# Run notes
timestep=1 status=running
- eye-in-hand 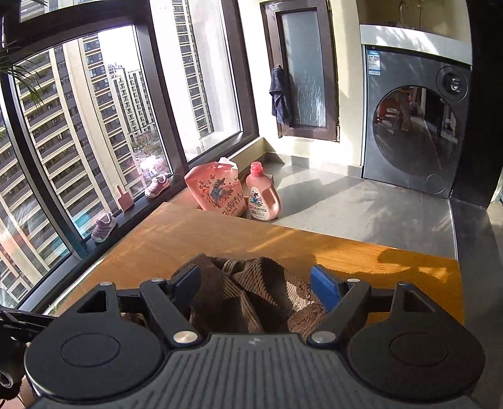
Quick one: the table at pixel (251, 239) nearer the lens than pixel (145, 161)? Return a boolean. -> True
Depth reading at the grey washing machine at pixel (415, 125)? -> Estimated at 0.985 metres.
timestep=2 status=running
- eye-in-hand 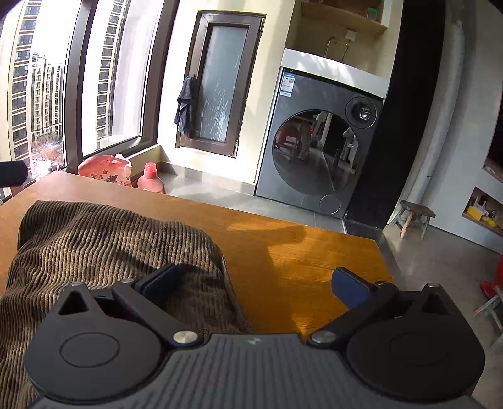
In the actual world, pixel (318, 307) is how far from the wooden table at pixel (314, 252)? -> The distance is about 0.088 metres.
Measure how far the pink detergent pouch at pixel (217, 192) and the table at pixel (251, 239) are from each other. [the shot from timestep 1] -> 0.765 metres or so.
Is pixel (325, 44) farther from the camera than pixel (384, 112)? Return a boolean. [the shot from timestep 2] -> True
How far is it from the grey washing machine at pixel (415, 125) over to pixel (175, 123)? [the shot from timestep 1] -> 1.260 metres or so.
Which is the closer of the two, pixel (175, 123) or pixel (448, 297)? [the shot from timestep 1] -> Pixel (448, 297) is nearer the lens.
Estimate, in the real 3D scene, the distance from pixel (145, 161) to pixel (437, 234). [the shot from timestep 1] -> roughly 1.529 metres
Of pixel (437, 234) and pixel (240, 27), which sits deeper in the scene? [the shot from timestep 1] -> Probably pixel (240, 27).
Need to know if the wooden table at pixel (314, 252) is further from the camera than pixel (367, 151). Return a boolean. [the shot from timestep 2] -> False
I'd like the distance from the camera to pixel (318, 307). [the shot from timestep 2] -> 0.208 metres or so.
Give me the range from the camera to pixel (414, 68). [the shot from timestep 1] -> It's 0.807 metres away.
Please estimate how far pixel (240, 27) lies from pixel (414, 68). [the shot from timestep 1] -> I'd say 1.098 metres.
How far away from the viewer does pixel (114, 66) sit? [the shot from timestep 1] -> Depth: 0.769 metres.
